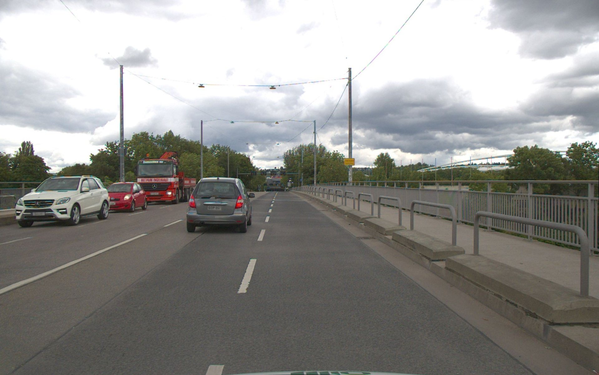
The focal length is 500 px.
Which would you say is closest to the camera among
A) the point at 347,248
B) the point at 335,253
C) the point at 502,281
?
the point at 502,281

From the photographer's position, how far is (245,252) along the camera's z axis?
1113 centimetres

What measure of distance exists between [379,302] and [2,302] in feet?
15.7

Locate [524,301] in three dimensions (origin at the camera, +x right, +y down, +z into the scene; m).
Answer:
(2.51, 1.26, 5.74)

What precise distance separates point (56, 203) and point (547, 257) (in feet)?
50.3

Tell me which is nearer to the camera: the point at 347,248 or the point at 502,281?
the point at 502,281

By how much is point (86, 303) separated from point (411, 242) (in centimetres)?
663

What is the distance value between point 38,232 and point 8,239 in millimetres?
1415

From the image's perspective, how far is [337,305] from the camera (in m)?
6.51

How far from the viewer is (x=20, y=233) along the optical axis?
16.1 metres

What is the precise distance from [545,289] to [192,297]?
436cm

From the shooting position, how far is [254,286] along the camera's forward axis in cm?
755

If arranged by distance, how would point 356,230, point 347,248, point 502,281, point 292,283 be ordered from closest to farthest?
point 502,281
point 292,283
point 347,248
point 356,230

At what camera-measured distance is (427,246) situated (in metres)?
9.70

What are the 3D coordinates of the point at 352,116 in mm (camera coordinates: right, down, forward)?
(4190, -5708, 44226)

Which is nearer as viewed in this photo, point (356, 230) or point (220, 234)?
point (220, 234)

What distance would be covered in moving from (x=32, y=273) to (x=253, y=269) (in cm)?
374

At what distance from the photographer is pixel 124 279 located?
25.8ft

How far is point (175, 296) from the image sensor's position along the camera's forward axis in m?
6.80

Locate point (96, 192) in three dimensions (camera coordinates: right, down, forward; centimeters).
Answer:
(-829, 33, 2005)

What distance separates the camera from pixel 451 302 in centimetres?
674

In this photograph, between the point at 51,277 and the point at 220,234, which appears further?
the point at 220,234

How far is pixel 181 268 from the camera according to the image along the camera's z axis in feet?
29.6
